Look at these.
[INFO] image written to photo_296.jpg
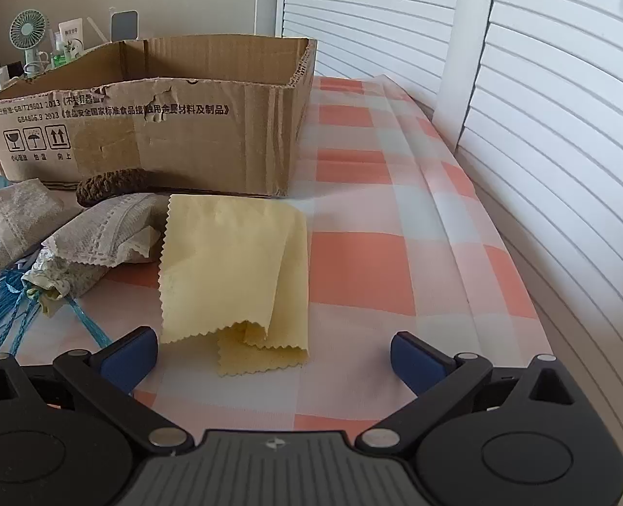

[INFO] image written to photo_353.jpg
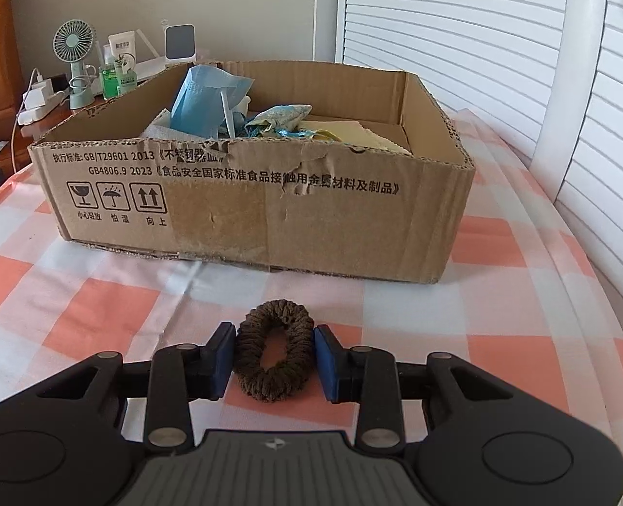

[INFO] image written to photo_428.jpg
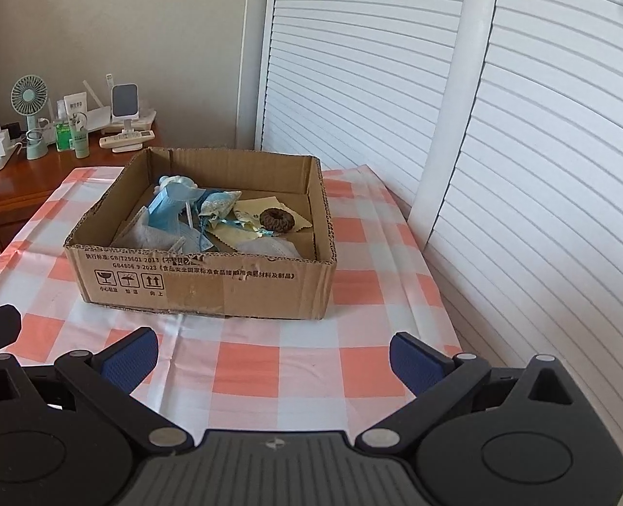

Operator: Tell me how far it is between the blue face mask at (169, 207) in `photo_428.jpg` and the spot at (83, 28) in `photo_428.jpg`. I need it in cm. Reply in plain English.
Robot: 81.9 centimetres or so.
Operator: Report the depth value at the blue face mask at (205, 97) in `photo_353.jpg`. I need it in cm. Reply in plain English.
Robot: I'd say 22.3 centimetres.
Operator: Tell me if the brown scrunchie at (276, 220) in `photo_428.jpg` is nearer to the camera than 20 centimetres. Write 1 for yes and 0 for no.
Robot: 0
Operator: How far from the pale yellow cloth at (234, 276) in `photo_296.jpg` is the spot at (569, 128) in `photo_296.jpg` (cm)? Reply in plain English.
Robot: It's about 29.6 centimetres.
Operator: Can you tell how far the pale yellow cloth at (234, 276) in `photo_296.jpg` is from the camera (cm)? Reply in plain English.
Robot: About 15.1 centimetres from the camera.
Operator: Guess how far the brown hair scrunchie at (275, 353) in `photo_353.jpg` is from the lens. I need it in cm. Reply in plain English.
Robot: Roughly 15.1 centimetres.
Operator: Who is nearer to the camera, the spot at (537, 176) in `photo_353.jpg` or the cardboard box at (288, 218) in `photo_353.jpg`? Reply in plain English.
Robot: Pretty sure it's the cardboard box at (288, 218) in `photo_353.jpg`.
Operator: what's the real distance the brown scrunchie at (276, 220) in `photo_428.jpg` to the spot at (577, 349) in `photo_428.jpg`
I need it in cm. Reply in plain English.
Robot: roughly 39.5 centimetres
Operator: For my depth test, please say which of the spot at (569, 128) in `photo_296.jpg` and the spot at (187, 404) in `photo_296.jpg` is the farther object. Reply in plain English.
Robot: the spot at (569, 128) in `photo_296.jpg`
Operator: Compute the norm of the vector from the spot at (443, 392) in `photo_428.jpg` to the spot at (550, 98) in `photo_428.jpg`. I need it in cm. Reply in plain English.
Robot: Best guess: 37.7 centimetres.
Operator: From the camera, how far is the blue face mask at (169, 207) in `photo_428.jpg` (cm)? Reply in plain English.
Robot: It's about 35.6 centimetres away.
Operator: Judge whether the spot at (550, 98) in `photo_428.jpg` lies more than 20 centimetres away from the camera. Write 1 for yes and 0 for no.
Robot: 1
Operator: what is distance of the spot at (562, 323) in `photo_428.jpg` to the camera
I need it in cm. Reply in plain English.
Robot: Close to 33.8 centimetres.
